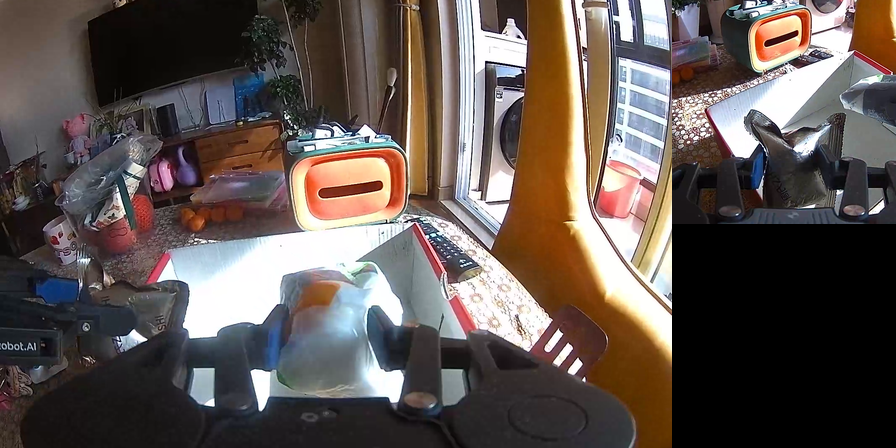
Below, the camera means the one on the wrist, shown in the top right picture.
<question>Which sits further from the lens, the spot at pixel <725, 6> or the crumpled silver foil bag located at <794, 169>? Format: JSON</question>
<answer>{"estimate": "spot at pixel <725, 6>"}</answer>
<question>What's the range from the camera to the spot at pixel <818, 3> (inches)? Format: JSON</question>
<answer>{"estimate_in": 68.7}</answer>
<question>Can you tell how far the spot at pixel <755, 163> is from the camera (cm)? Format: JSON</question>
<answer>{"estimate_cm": 10.8}</answer>
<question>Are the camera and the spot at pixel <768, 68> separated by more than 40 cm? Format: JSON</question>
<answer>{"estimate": true}</answer>
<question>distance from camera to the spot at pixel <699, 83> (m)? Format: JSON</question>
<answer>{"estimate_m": 0.494}</answer>
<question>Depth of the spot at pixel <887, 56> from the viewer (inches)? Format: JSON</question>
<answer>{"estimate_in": 24.9}</answer>
